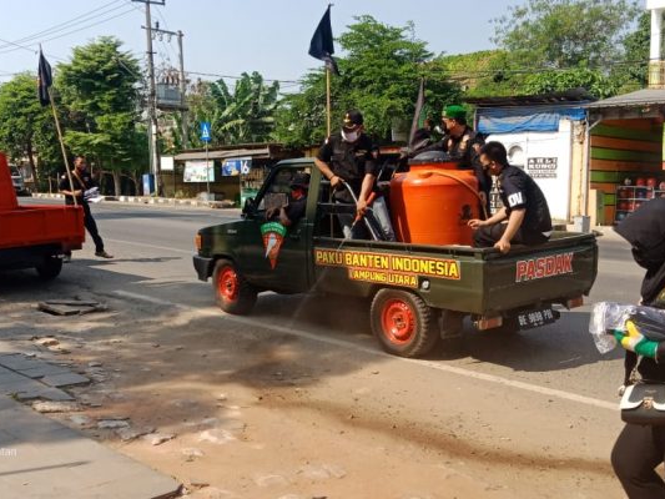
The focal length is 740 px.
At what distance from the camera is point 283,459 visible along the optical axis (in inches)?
169

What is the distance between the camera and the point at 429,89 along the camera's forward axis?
96.7 ft

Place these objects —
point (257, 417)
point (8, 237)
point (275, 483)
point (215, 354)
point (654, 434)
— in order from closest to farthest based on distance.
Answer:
point (654, 434), point (275, 483), point (257, 417), point (215, 354), point (8, 237)

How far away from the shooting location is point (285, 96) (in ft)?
111

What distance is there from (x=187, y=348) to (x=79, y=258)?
7.13 meters

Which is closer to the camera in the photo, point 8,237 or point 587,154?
point 8,237

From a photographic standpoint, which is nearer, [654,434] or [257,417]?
[654,434]

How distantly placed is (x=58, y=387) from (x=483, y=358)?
353cm

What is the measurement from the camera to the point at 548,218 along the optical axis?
6364mm

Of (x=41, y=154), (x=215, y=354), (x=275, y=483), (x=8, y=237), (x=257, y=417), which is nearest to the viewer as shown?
(x=275, y=483)

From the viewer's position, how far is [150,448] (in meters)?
4.45

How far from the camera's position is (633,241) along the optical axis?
271cm

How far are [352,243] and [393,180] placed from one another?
713 millimetres

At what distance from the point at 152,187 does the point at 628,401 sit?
3908 cm

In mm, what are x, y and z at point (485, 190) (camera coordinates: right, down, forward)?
(1468, -567, 7070)

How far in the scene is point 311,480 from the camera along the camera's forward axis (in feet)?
13.1

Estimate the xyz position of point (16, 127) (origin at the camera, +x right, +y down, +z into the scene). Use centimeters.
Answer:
(-1971, -760, 4607)

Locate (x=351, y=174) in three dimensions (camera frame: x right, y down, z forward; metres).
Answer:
(0.18, -0.72, 7.09)

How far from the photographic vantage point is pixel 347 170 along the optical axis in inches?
280

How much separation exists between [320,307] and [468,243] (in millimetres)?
2425

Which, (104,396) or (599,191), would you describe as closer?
(104,396)

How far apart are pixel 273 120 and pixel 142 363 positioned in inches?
1303

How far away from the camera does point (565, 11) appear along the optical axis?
116 feet
